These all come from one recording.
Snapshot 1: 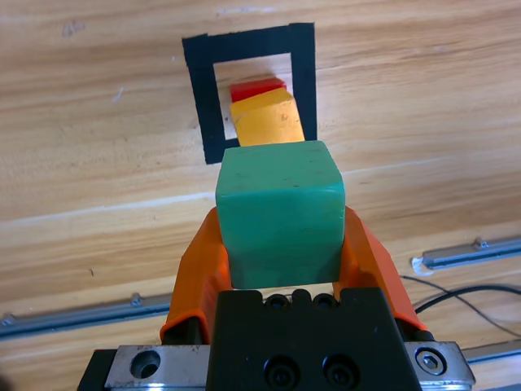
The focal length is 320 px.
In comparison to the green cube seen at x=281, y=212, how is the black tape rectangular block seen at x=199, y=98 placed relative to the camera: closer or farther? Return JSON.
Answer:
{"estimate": "farther"}
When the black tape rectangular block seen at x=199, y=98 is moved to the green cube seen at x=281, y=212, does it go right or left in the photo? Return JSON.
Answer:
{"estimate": "right"}
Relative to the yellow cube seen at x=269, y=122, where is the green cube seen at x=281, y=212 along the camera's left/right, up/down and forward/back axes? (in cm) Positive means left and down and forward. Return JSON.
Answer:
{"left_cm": -0.1, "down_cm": 5.1, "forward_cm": -9.2}
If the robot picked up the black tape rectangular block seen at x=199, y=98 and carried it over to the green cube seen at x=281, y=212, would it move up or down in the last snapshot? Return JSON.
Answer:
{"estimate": "down"}
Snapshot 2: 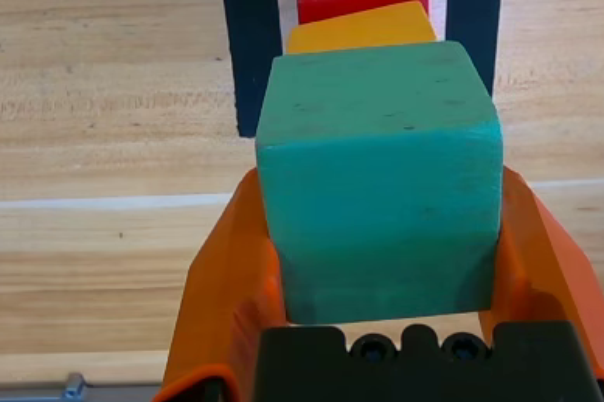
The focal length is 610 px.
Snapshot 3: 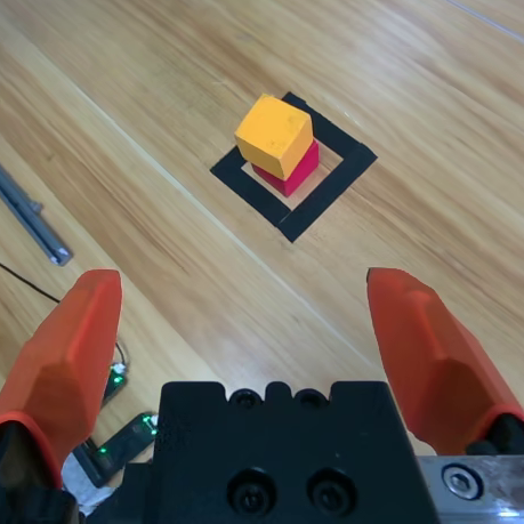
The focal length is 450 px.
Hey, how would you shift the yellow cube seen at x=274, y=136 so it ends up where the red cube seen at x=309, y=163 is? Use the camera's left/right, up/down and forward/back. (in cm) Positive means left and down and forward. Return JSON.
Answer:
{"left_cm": -3.4, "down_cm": 0.8, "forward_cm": 5.4}
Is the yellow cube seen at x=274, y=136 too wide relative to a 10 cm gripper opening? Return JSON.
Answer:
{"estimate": false}
